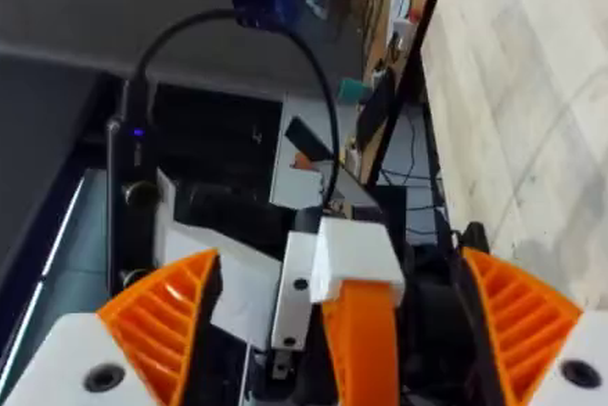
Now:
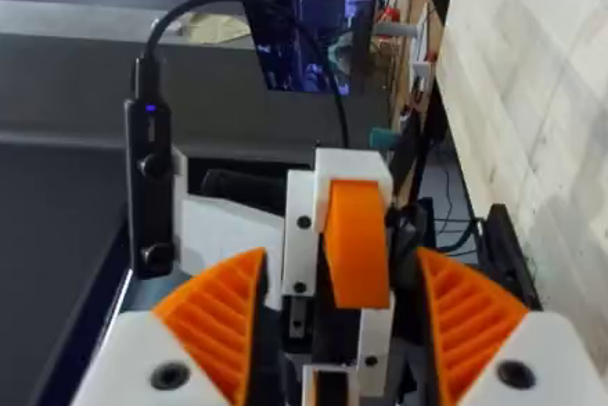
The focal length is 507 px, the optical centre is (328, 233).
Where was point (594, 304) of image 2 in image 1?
hidden
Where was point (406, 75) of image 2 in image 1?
[384, 28]
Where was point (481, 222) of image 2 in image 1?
[456, 234]
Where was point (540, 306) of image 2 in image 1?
hidden
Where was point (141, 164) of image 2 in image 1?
[126, 191]
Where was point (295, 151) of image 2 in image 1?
[259, 85]
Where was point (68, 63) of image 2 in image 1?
out of view
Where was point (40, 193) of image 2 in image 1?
out of view
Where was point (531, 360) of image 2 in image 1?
on the gripper
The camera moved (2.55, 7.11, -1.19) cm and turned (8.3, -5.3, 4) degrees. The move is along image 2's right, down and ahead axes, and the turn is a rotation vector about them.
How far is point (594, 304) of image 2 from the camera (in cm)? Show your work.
In image 1: hidden, so can't triangulate
Depth by eye: about 30.5 cm
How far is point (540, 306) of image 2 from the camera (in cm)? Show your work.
In image 1: hidden, so can't triangulate
Depth by eye: about 37.0 cm
